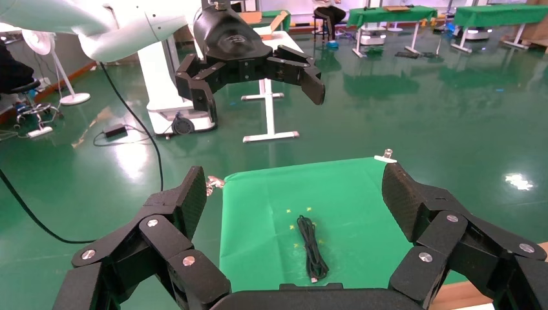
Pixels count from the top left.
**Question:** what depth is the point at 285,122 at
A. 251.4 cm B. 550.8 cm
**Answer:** A

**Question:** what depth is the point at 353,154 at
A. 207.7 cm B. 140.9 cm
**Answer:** A

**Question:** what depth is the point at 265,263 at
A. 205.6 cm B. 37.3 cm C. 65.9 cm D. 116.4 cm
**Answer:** C

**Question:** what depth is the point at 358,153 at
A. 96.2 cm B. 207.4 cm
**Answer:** B

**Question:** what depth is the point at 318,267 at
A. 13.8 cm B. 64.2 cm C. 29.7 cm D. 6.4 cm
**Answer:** B

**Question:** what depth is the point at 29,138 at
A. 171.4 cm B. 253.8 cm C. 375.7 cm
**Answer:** B

